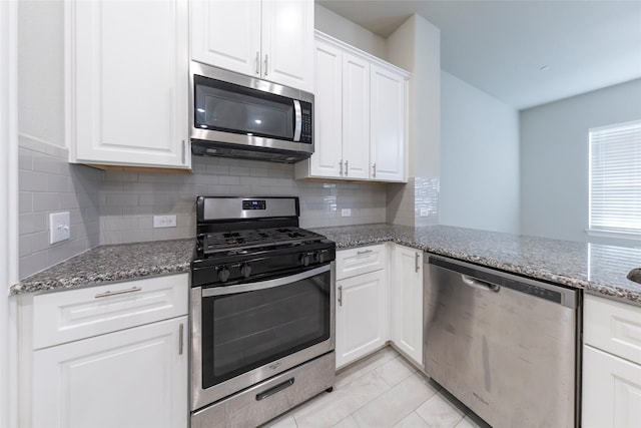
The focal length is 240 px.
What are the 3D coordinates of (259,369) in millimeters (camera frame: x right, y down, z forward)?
(-305, 781, 1208)

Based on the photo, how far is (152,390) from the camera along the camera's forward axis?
101 cm

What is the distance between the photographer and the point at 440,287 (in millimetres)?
1413

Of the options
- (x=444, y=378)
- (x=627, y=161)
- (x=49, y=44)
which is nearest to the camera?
(x=49, y=44)

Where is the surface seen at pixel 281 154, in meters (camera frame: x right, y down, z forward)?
(-0.27, -0.41, 1.66)

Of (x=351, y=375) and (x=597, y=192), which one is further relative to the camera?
(x=597, y=192)

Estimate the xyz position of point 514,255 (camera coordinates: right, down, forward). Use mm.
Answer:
(974, 206, 1206)

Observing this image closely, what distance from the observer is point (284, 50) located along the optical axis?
1.56 m

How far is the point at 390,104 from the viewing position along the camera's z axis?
7.22 ft

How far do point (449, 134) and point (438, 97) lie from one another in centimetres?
97

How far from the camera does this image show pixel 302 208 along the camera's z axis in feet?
6.95

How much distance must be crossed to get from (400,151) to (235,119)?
1540mm

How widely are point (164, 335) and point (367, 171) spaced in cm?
175

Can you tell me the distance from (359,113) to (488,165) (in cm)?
291

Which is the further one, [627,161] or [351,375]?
[627,161]

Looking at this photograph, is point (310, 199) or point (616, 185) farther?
point (616, 185)

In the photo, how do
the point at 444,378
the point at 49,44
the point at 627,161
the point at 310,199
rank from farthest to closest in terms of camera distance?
the point at 627,161, the point at 310,199, the point at 444,378, the point at 49,44

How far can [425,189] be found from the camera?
237 cm

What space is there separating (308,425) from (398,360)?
2.70 feet

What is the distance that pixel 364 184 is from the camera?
2471mm

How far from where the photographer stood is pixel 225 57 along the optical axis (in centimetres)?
137

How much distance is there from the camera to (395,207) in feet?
8.21

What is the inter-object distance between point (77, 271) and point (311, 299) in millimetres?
1033
